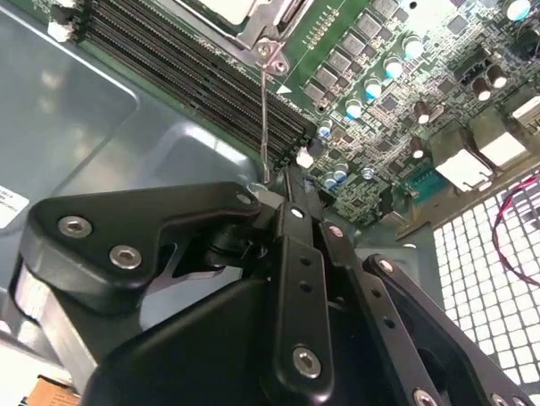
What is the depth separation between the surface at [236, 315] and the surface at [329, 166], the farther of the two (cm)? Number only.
15.5
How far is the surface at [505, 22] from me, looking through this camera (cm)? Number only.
15.7
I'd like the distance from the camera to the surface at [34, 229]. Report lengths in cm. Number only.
6.6
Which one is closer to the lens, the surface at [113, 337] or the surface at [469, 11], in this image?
surface at [113, 337]
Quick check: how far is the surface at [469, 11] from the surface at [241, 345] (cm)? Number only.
17.2
